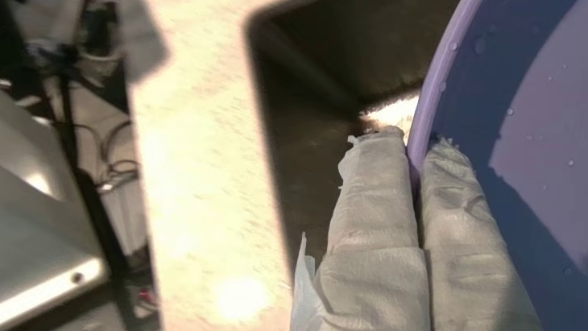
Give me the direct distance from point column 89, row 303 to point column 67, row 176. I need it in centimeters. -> 12.1 centimeters
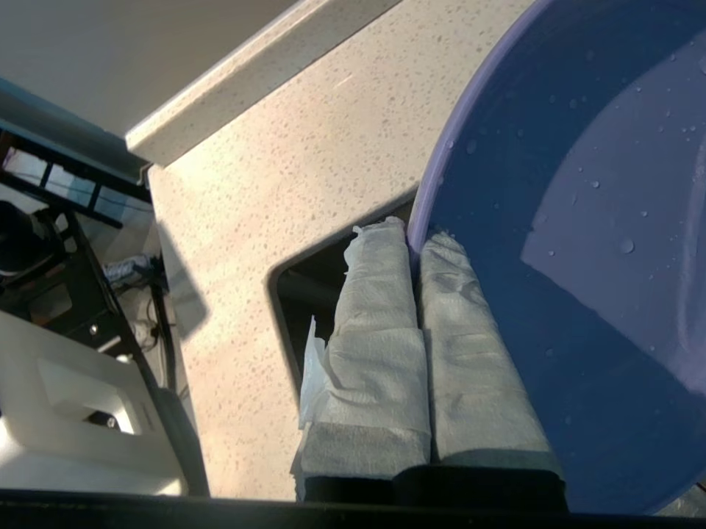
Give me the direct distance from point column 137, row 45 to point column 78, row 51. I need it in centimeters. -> 4.3 centimeters
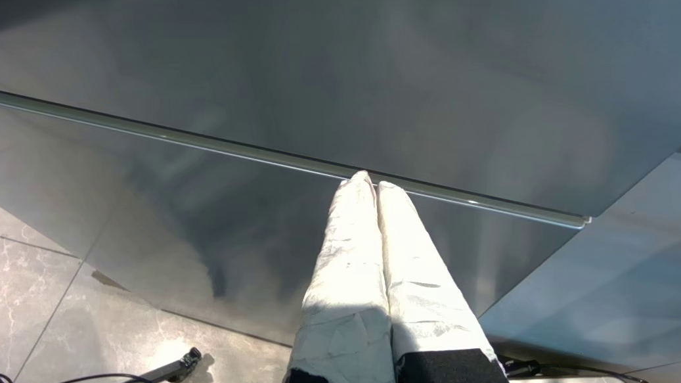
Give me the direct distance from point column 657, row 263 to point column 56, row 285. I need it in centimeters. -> 110.0 centimeters
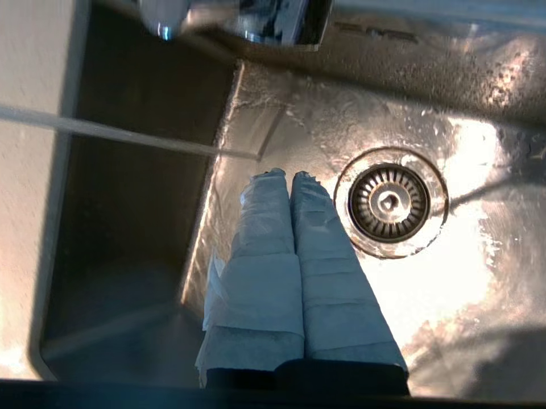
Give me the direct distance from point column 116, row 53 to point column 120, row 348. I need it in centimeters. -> 34.6 centimeters
